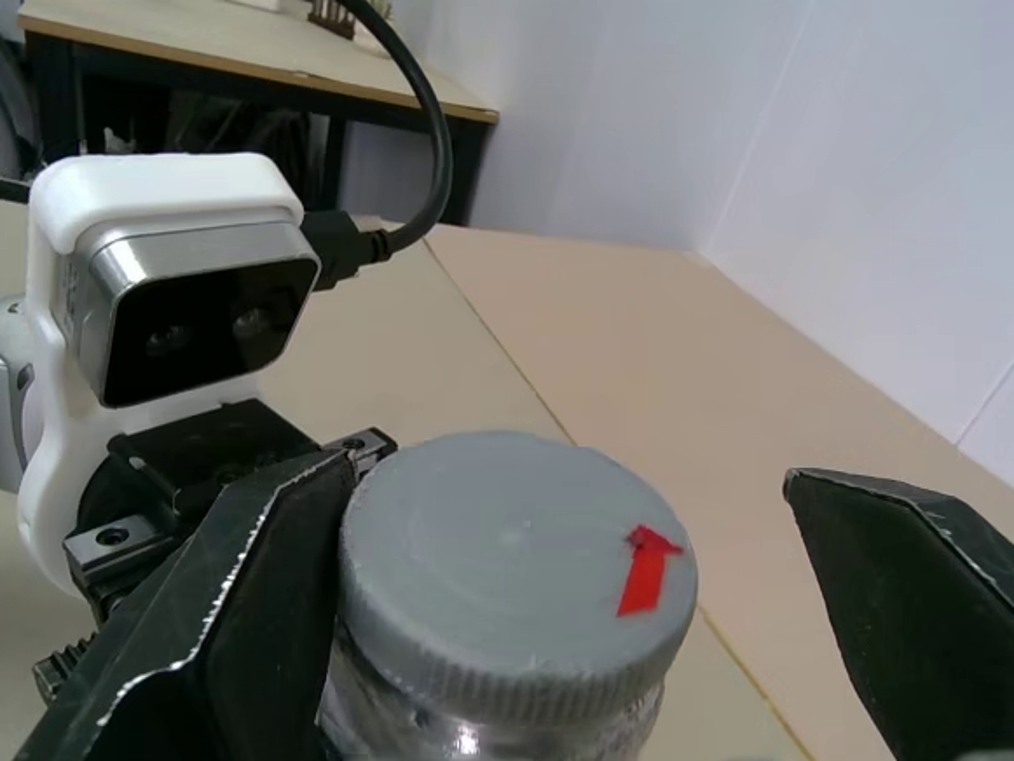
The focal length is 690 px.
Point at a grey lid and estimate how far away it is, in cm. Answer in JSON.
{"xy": [500, 557], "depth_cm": 7.8}
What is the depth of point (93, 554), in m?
0.130
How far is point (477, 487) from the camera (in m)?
0.087
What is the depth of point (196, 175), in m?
0.126
